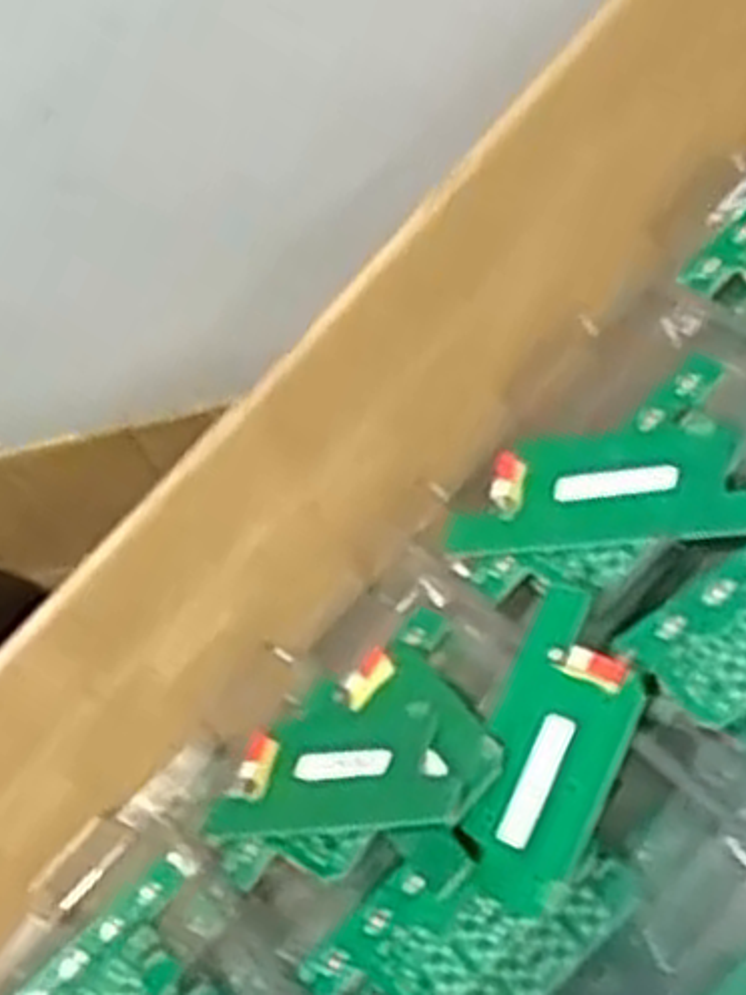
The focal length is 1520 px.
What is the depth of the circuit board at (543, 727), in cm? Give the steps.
Opposite edges: (590, 595), (477, 883)
Real size ≈ 11.5 cm
Size in the image = √((590 − 477)² + (883 − 595)²) = 309 px
Distance = focal length × real size / size in the image = 1520 × 11.5 / 309 = 56.6 cm
